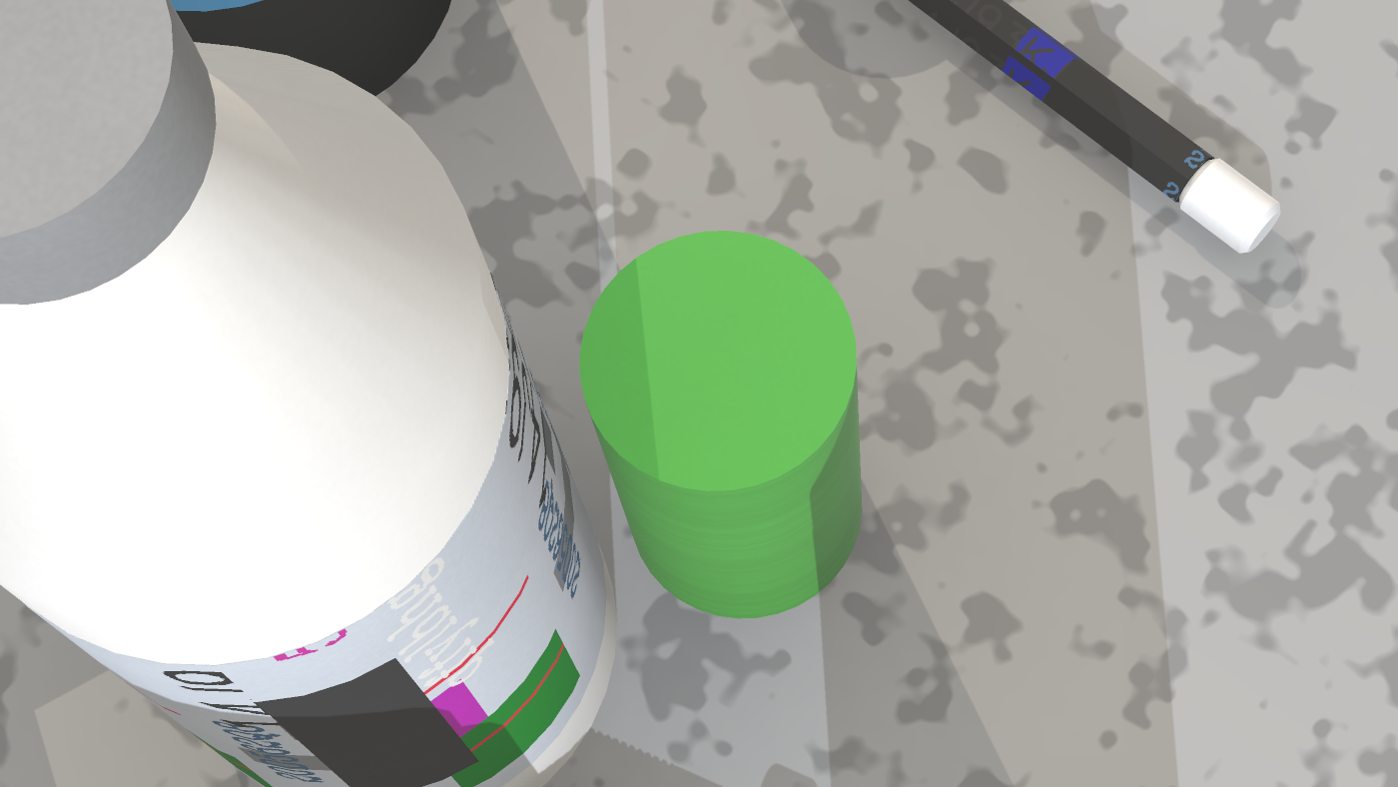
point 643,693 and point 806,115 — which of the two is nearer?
point 643,693

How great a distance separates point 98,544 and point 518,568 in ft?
0.216

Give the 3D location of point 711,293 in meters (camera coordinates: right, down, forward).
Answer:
(0.002, -0.013, 0.310)

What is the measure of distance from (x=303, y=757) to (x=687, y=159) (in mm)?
129

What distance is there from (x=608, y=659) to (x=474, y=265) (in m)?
0.123

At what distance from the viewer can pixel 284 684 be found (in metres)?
0.261

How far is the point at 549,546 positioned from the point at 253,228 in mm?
90

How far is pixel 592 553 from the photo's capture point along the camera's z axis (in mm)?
333

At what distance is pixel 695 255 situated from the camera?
0.312m

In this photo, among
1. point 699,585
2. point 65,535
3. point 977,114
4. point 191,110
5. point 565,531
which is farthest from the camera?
point 977,114

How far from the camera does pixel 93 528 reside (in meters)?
0.225

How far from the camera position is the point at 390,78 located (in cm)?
39.2

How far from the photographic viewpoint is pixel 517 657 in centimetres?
30.1

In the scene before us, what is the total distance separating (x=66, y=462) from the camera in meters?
0.219

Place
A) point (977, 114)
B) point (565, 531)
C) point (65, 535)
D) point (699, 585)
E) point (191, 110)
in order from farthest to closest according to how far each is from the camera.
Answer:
point (977, 114)
point (699, 585)
point (565, 531)
point (65, 535)
point (191, 110)

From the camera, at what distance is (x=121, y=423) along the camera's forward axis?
0.707 feet

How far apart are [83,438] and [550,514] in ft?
0.276

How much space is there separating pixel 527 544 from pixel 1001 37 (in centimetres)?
13.7

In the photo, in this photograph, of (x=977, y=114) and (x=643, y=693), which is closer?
(x=643, y=693)

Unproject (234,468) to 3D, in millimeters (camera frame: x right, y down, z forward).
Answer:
(-42, 7, 222)

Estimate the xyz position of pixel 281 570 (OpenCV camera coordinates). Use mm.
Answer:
(-39, 17, 232)

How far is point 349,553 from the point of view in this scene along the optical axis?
0.235 m
